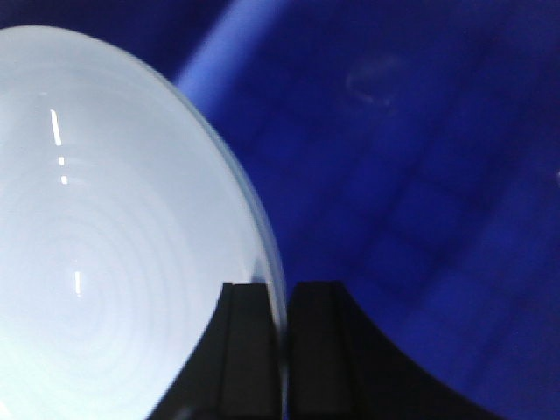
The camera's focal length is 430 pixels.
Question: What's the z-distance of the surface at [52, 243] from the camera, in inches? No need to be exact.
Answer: 6 in.

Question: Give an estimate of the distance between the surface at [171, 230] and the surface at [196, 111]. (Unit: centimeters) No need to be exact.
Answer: 4 cm.

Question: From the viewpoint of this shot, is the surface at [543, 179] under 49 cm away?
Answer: Yep.

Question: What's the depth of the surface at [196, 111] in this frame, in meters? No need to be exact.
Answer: 0.12 m.

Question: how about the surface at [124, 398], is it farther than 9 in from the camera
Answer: Nope.

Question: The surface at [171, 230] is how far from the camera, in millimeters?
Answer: 138 mm.

